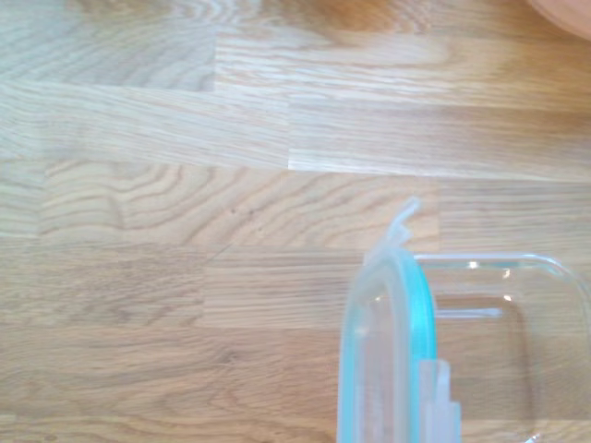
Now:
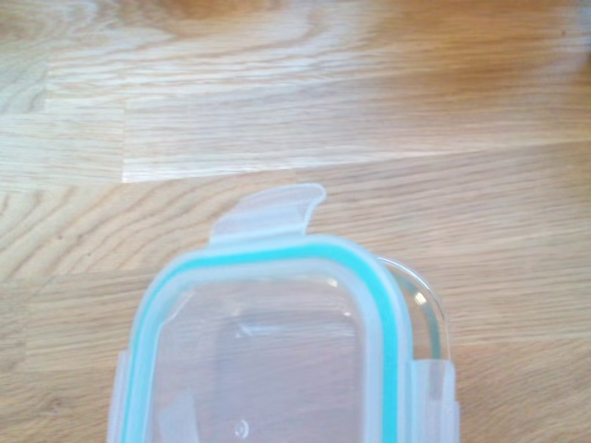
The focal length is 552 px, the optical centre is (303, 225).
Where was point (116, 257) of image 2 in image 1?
[284, 235]
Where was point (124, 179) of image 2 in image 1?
[289, 166]
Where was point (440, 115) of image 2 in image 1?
[553, 148]
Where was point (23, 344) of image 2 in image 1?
[200, 302]
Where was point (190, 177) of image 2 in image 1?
[348, 172]
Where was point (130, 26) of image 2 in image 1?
[293, 26]
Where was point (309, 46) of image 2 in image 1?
[450, 72]
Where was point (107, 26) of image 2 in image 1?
[271, 22]
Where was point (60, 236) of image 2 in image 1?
[233, 210]
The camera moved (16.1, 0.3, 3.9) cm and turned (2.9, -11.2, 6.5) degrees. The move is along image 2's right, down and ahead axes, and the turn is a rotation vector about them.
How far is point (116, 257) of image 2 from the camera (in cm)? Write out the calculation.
Same point in image 1: (284, 235)
Lens distortion: small
With the camera's turn undone = (284, 235) rotated by (-2.9, 11.2, -6.5) degrees = (395, 259)
Disparity in x = 395 − 116 = 279 px
Pixels from centre = 395 − 303 = 92 px
Depth = (focal length × move right − pixels from centre × move ahead) / disparity = (552 × 16.1 − 92 × 3.9) / 279 = (8887.2 − 358.8) / 279 = 8528.4 / 279 = 30.6 cm
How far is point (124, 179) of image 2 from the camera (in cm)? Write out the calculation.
Same point in image 1: (289, 166)
Lens distortion: small
With the camera's turn undone = (289, 166) rotated by (-2.9, 11.2, -6.5) degrees = (392, 189)
Disparity in x = 392 − 124 = 268 px
Pixels from centre = 392 − 303 = 89 px
Depth = (focal length × move right − pixels from centre × move ahead) / disparity = (552 × 16.1 − 89 × 3.9) / 268 = (8887.2 − 347.1) / 268 = 8540.1 / 268 = 31.9 cm
